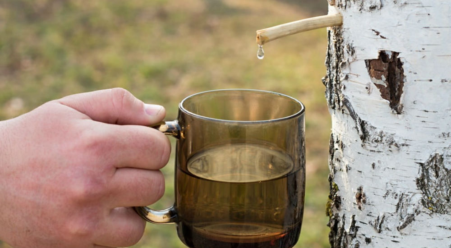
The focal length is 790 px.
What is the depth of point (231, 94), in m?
0.531
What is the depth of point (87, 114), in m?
0.498
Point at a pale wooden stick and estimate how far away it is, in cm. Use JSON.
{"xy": [300, 26], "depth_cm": 50.0}
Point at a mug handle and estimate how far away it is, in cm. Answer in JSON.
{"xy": [171, 210], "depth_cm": 51.4}
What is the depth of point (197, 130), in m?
0.488
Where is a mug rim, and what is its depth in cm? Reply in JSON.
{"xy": [242, 122], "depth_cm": 47.3}
